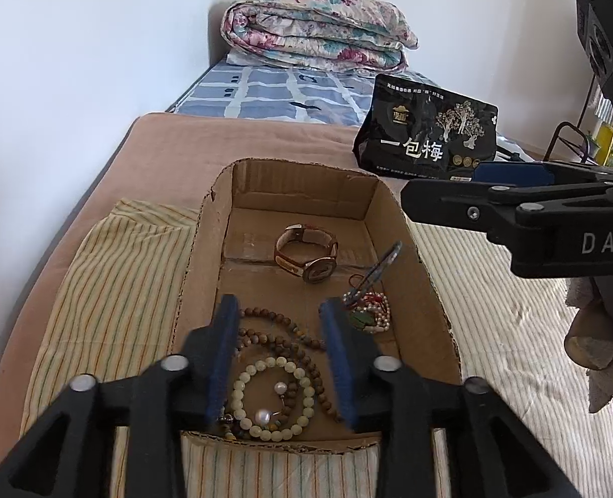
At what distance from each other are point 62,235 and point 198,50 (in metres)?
0.772

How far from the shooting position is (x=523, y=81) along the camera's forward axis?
144.8cm

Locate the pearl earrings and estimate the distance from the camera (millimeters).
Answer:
(269, 403), 192 millimeters

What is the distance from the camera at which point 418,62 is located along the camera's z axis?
1.417 m

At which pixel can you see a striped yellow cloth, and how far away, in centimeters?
(117,280), 24.2 centimeters

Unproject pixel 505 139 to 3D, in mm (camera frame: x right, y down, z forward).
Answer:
(647, -330, 798)

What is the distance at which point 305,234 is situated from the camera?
30.0cm

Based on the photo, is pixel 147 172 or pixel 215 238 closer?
pixel 215 238

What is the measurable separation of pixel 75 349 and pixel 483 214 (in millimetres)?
280

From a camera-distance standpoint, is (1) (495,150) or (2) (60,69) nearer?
(2) (60,69)

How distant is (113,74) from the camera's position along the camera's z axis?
13.73 inches

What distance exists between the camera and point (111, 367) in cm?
18.9

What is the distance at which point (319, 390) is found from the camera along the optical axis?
20.3 centimetres

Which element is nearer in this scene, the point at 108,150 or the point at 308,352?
the point at 308,352

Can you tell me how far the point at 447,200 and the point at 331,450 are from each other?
0.411 ft

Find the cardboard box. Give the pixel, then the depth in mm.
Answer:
(438, 310), 208 mm

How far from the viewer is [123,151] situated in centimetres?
39.8

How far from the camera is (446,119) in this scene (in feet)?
1.362

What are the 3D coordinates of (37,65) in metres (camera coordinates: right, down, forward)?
(-0.274, -0.185, 0.182)

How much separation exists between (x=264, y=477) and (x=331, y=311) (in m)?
0.144
